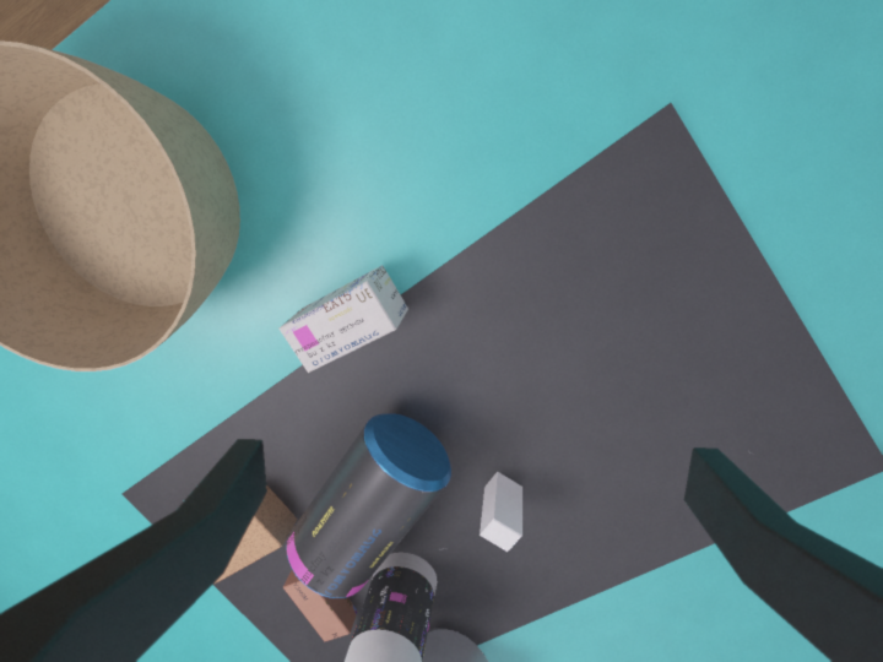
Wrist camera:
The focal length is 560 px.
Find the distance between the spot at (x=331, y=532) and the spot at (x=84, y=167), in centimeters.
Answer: 28.4
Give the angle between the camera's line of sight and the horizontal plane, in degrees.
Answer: 68
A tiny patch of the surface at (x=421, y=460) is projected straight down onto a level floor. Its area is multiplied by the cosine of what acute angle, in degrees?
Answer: 90
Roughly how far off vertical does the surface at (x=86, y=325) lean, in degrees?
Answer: 11
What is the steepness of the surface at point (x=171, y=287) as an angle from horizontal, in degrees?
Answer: 0
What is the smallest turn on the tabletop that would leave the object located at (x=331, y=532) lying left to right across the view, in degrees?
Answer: 57
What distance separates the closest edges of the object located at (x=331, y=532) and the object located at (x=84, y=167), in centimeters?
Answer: 12.5
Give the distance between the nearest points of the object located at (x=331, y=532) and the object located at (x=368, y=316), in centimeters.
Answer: 4.9
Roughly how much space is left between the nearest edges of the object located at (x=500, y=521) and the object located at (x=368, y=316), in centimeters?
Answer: 13.6
